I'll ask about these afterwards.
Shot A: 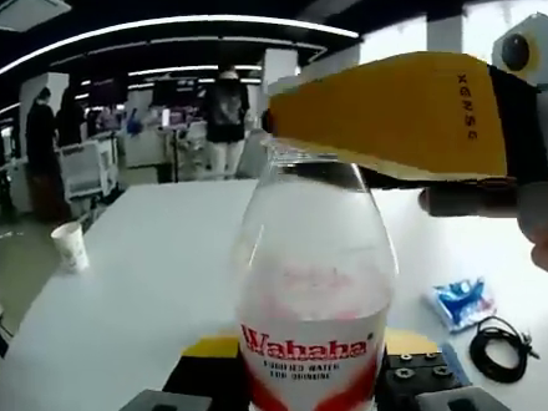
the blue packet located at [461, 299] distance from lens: 0.32 m.
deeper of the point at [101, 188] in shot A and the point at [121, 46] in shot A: The point at [121, 46] in shot A.
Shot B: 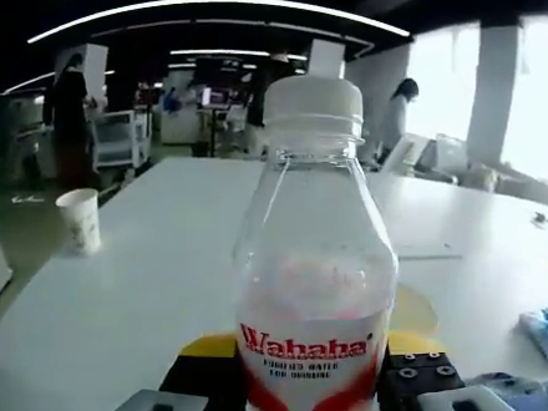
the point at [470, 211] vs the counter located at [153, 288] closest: The counter located at [153, 288].
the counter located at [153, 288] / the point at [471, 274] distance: 0.49 m.
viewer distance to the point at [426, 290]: 0.31 m.
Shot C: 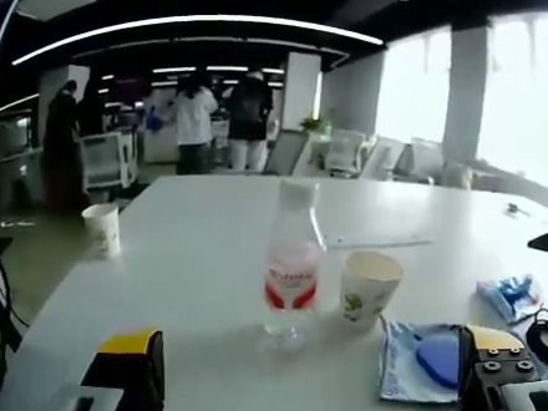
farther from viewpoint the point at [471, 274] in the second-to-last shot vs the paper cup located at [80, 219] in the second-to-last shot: The point at [471, 274] in the second-to-last shot.
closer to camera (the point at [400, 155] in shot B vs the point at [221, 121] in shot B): The point at [400, 155] in shot B.
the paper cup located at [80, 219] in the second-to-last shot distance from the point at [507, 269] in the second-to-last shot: 0.75 m.
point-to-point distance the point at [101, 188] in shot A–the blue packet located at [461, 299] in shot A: 2.70 m.
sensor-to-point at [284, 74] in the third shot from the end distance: 5.25 m.
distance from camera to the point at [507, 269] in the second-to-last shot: 0.36 m.
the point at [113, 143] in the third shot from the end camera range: 2.96 m.
